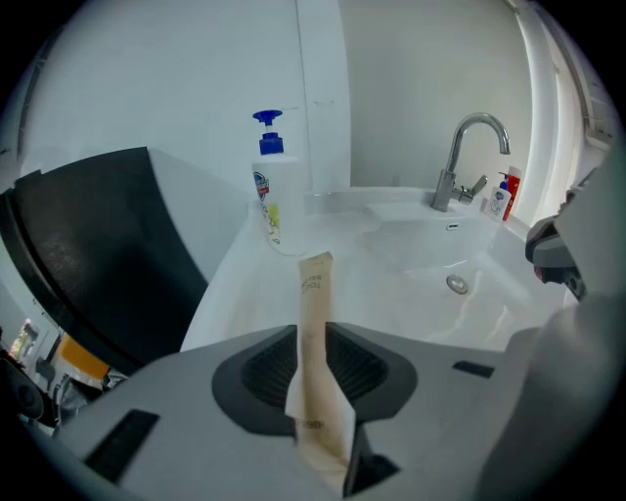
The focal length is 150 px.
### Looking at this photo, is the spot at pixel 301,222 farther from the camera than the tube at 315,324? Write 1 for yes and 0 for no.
1

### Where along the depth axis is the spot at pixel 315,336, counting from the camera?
Approximately 0.133 m

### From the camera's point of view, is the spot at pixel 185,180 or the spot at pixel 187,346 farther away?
The spot at pixel 185,180

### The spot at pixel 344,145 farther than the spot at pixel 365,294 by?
Approximately 0.113 m

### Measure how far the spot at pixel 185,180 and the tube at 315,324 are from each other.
Approximately 0.446 m

